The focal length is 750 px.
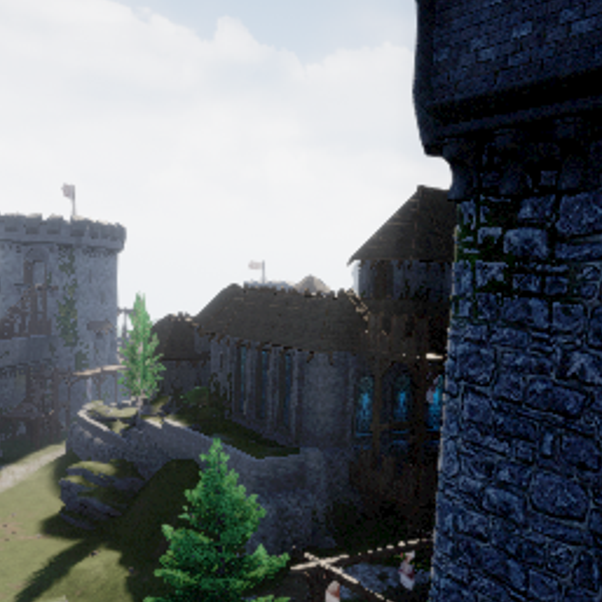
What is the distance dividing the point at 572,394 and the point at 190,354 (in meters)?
58.2

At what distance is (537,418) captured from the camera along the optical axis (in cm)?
959

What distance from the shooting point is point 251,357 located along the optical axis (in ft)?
167

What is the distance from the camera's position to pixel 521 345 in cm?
991

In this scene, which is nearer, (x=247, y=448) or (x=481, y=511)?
(x=481, y=511)

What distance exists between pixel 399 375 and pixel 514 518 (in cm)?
3804

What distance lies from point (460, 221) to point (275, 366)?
37.7m

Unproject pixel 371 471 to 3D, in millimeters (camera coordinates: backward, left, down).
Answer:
(-42805, -4249, 10194)

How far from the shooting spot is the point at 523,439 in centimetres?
977

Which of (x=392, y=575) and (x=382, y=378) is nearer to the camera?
(x=392, y=575)

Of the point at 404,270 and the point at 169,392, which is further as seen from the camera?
the point at 169,392

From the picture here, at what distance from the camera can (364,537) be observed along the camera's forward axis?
137 ft

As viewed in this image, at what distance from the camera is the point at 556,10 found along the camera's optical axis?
9144 mm

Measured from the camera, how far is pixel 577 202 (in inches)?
365

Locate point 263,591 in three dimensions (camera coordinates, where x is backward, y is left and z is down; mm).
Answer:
(-37307, 1821, 15056)

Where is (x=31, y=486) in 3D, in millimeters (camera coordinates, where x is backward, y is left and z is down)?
(-63104, 21989, 15725)

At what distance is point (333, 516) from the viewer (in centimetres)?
4362

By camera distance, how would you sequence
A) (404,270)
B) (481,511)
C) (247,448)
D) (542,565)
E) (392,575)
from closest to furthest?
(542,565) < (481,511) < (392,575) < (247,448) < (404,270)

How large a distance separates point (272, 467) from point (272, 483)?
3.15 feet

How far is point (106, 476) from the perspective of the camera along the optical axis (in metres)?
54.0

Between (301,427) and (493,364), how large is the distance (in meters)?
36.4

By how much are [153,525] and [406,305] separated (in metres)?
21.3

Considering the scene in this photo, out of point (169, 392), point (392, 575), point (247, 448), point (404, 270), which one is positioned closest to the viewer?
point (392, 575)
